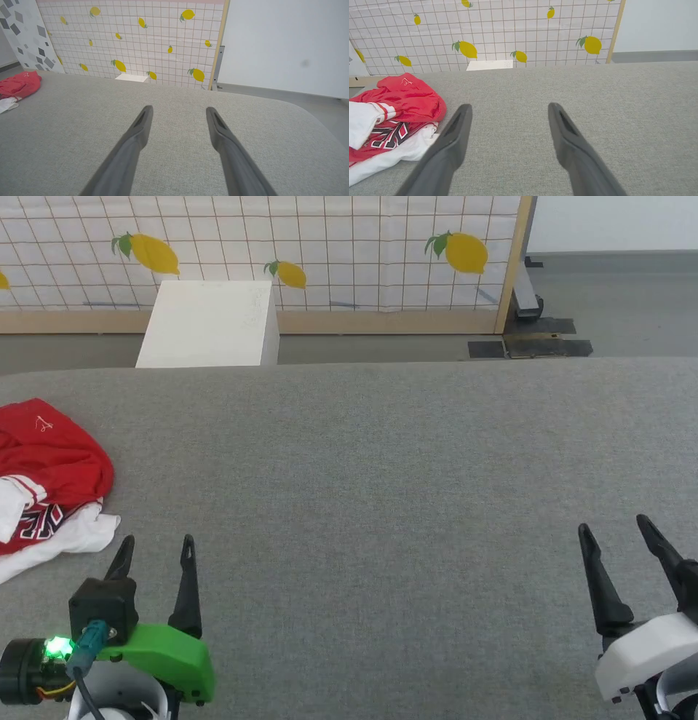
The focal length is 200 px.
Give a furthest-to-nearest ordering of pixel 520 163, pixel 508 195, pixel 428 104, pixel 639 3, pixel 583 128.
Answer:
pixel 639 3 > pixel 583 128 > pixel 428 104 > pixel 520 163 > pixel 508 195

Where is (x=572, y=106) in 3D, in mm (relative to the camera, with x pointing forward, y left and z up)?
(321, -77, -13)

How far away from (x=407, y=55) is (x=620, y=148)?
981 mm

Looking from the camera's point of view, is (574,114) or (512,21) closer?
(574,114)

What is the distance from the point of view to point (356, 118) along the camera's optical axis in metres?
0.217

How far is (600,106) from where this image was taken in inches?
12.73

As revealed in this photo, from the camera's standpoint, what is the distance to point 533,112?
310 millimetres

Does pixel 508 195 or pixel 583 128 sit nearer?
pixel 508 195

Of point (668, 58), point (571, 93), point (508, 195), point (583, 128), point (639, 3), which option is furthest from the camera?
point (668, 58)

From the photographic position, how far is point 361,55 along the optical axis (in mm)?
881

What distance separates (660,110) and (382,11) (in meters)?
1.015

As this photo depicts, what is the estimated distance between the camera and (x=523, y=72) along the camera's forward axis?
1.425 ft

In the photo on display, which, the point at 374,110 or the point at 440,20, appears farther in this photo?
the point at 440,20

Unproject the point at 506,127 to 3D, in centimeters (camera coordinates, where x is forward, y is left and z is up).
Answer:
(28.4, 2.6, -4.3)

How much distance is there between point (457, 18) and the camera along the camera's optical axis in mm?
814

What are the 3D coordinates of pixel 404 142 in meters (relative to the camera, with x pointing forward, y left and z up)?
(0.239, 0.155, -0.058)

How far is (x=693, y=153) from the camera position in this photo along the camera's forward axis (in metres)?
0.254

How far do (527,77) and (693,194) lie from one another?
0.977 feet

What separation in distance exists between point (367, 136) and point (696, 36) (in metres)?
1.495

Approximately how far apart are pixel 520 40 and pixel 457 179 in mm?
765

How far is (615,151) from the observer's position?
25.4 centimetres

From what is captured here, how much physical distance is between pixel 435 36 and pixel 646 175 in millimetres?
903

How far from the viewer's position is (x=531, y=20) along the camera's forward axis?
2.757ft
